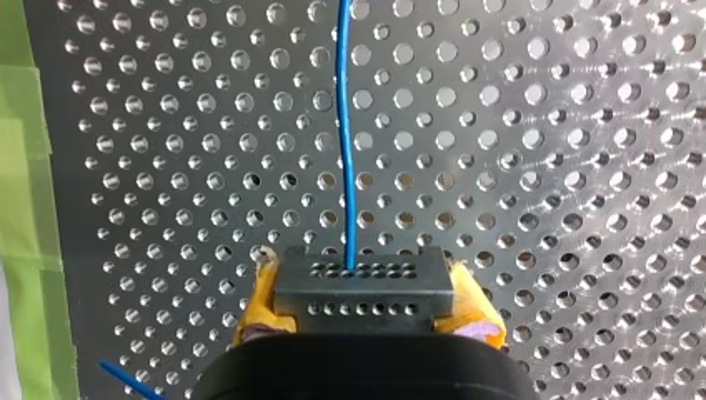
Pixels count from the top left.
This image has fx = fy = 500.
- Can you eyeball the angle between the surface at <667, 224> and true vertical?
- approximately 90°
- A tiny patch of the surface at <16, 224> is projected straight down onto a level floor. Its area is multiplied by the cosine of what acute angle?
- approximately 1°
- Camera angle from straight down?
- approximately 16°
